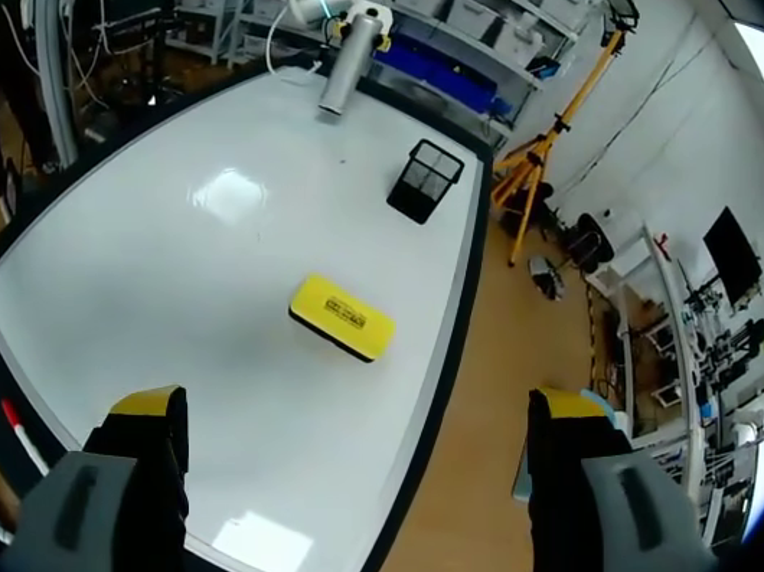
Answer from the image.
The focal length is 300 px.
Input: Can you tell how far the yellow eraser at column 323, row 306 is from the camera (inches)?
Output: 12.3 in
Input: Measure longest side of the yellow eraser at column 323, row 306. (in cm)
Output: 10.6 cm
